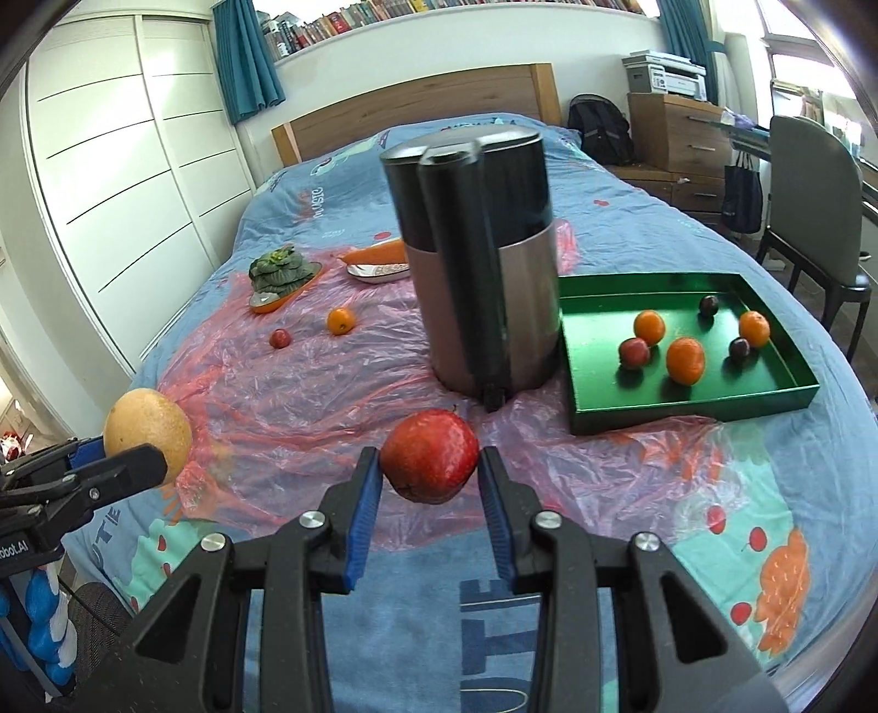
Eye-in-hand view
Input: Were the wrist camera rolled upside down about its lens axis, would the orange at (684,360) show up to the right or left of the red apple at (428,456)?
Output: left
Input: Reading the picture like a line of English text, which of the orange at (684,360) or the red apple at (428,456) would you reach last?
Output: the orange
